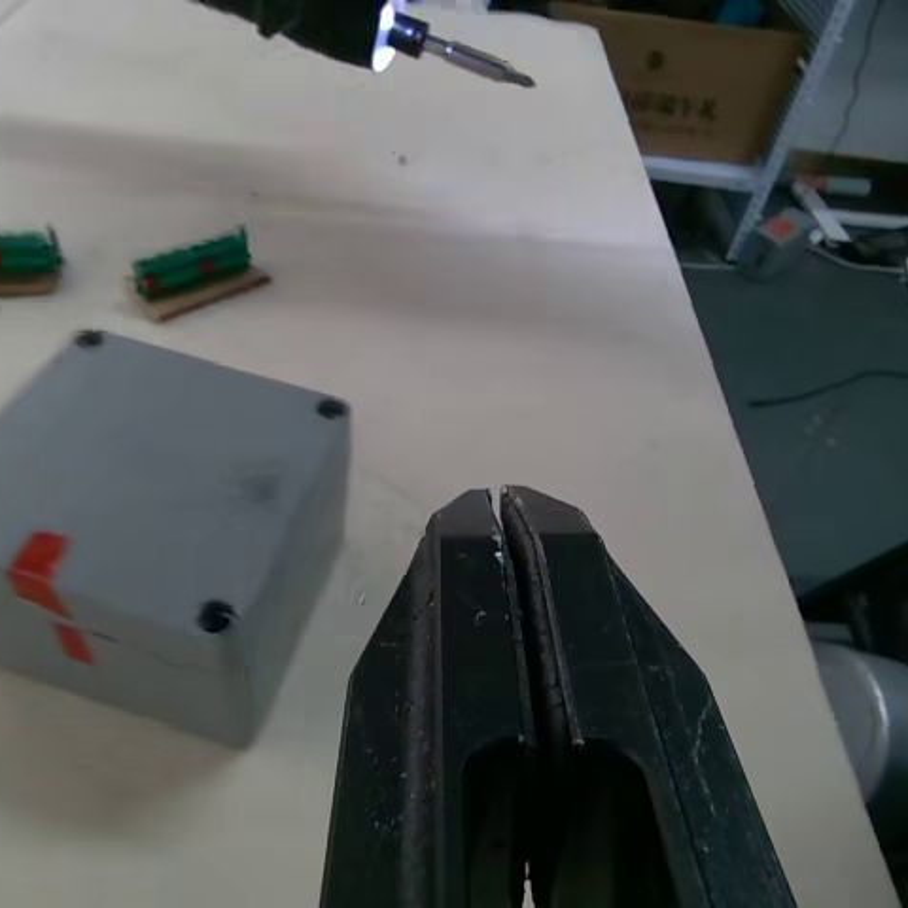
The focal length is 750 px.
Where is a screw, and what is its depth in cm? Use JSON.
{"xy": [218, 615], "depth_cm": 14.4}
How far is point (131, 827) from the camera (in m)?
0.17
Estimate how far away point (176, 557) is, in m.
0.15
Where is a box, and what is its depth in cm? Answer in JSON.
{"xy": [129, 540], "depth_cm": 15.4}
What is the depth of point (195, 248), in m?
0.28
